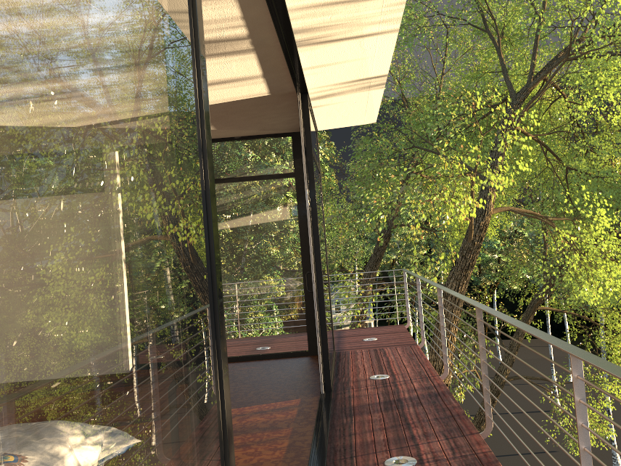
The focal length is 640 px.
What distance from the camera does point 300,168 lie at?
7158 mm

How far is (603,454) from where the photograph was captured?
3126 centimetres

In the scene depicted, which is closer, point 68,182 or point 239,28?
point 68,182

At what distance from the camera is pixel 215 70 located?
4248mm

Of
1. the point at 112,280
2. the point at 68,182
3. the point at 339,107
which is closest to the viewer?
the point at 68,182

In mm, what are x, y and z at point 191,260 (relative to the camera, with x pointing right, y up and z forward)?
(-171, -39, 935)

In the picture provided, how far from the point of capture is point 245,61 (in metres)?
4.21

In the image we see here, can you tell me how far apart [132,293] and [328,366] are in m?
4.75

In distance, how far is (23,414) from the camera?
44 cm

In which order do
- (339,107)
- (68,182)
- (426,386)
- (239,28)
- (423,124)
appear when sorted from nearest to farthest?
(68,182)
(239,28)
(426,386)
(339,107)
(423,124)

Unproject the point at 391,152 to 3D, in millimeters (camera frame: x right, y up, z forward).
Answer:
(1488, 1486, 11664)

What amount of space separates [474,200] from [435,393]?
4519mm

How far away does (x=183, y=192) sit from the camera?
3.01ft

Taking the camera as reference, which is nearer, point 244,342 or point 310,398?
point 310,398

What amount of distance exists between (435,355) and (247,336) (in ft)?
11.9

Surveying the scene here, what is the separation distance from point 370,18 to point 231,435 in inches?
132

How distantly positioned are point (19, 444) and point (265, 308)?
6.77m

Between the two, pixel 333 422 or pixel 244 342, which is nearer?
pixel 333 422

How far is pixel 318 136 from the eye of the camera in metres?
26.7

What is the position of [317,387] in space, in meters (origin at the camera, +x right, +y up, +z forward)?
(0.06, -1.32, 5.54)

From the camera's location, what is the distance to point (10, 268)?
44 centimetres

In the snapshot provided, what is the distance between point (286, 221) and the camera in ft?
23.5

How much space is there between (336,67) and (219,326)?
4074 millimetres
